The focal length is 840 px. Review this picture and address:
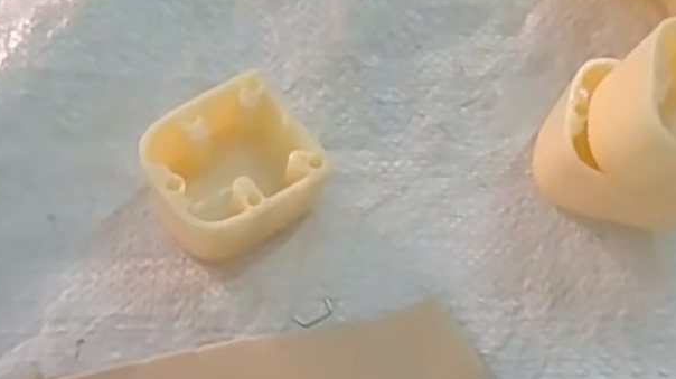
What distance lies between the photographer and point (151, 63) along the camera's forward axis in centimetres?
33.3

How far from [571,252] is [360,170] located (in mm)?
85

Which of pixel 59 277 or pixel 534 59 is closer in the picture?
pixel 59 277

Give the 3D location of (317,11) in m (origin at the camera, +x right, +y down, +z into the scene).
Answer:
(-0.008, -0.072, 0.343)

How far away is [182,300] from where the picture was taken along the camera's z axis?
30.2 cm

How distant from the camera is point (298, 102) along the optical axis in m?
0.333

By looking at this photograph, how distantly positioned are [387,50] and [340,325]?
11.3cm

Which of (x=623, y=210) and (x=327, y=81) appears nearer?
(x=623, y=210)

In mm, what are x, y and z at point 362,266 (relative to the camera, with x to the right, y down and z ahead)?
(9, 28, 307)

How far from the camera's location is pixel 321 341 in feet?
0.963

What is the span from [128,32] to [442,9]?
0.414 feet

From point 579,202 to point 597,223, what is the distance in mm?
10

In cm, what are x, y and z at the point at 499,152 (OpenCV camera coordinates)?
(6.3, -1.4, 32.6)

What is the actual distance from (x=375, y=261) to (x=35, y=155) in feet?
0.433

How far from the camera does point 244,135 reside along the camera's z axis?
310 mm

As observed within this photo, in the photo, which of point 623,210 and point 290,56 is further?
point 290,56

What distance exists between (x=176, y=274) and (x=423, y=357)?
0.095 meters

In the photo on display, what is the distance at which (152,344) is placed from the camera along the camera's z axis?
295mm

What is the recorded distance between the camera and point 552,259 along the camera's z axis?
30.9 centimetres

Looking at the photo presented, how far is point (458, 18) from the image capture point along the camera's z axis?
343 millimetres

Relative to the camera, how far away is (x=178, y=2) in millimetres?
346
